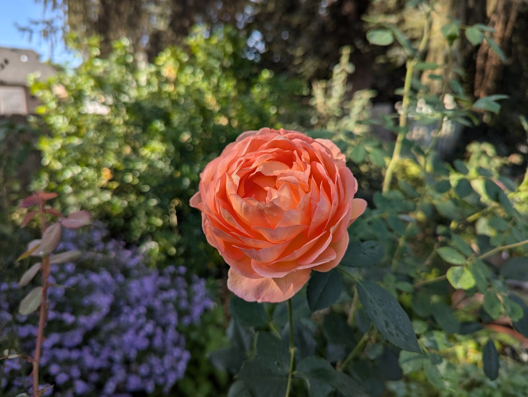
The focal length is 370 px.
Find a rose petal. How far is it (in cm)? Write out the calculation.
Location: (267, 286)
Edges: (228, 287), (306, 281)
Apparent span = √((306 − 228)² + (287 − 281)²) = 78 px
Actual span ≈ 4.3 cm
Distance = focal length × actual span / apparent span = 370 × 4.3 / 78 = 20.4 cm
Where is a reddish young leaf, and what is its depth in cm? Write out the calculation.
Location: (50, 239)
Edges: (40, 256), (59, 223)
Apparent span = √((59 − 40)² + (256 − 223)²) = 38 px
Actual span ≈ 2.3 cm
Distance = focal length × actual span / apparent span = 370 × 2.3 / 38 = 22.4 cm
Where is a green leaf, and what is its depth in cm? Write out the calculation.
Location: (387, 315)
Edges: (360, 281), (416, 351)
Apparent span = √((416 − 360)² + (351 − 281)²) = 90 px
Actual span ≈ 5.2 cm
Distance = focal length × actual span / apparent span = 370 × 5.2 / 90 = 21.4 cm
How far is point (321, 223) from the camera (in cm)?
19.9
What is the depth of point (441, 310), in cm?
30.4
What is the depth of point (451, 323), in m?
0.297
